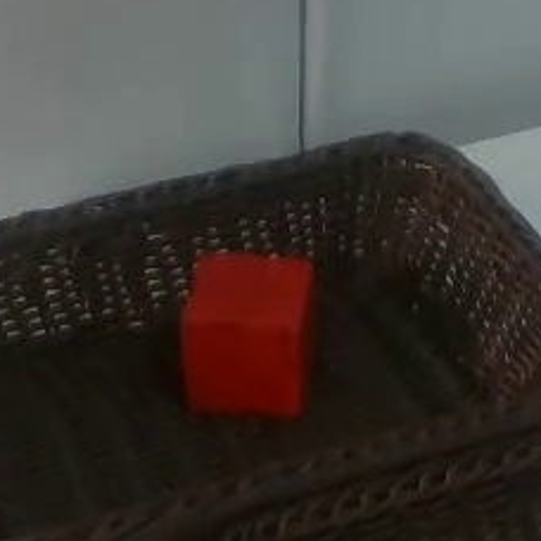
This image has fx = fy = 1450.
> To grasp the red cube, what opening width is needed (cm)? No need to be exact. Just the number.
5
